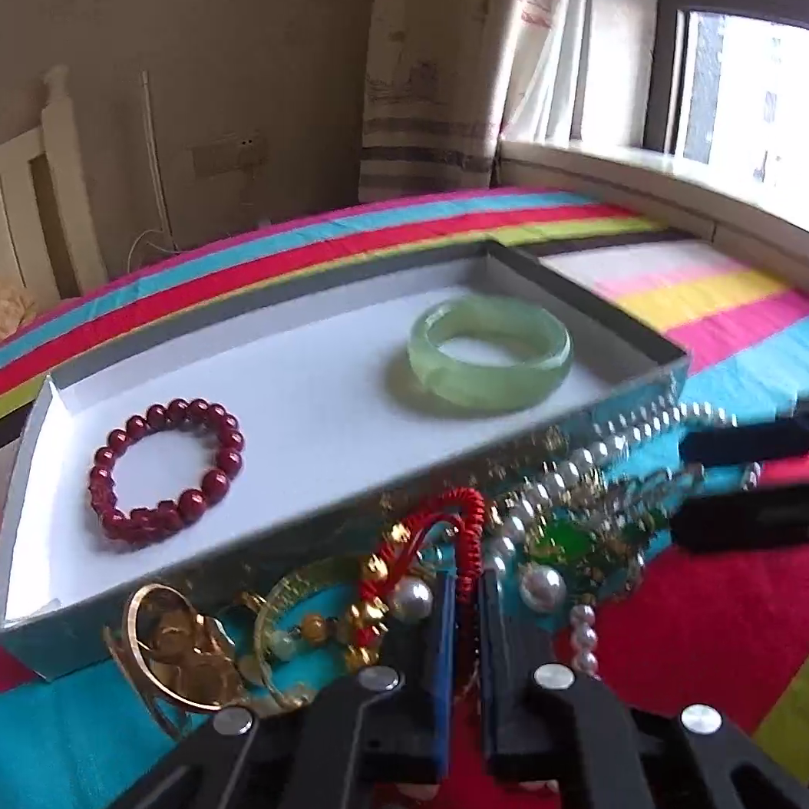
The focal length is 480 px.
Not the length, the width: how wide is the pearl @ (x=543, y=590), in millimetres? 14 mm
